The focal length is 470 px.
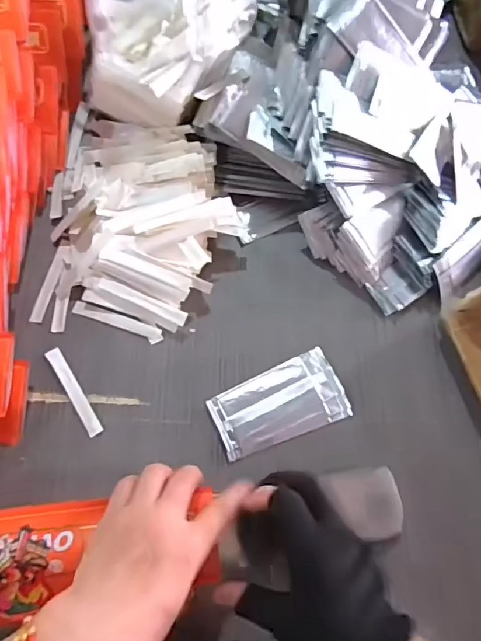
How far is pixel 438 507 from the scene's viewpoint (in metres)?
0.45

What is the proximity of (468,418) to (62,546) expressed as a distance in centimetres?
37.5

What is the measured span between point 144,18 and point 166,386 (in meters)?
0.38

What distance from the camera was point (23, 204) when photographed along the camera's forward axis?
46.0 cm

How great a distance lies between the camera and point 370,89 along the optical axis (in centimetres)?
43.8

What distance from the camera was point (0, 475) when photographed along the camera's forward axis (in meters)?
0.41

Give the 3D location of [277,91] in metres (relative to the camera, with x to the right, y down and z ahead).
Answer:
(0.039, -0.245, 0.480)

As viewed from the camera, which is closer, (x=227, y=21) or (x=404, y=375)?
(x=227, y=21)

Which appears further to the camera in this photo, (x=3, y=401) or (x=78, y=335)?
(x=78, y=335)

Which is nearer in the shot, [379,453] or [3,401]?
[3,401]

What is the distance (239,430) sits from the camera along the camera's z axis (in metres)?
0.44

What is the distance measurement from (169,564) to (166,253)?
0.26 meters

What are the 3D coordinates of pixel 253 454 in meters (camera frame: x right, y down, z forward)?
(0.010, 0.119, 0.437)

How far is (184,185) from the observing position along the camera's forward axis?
45.6 centimetres

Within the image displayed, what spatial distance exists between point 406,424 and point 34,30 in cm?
54.1

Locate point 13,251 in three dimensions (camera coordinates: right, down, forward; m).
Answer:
(-0.227, -0.069, 0.448)

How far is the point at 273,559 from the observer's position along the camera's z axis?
359mm

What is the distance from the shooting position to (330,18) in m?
0.43

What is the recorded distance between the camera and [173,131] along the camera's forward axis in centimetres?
48.1

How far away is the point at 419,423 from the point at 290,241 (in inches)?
8.65

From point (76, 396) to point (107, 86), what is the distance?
12.07 inches
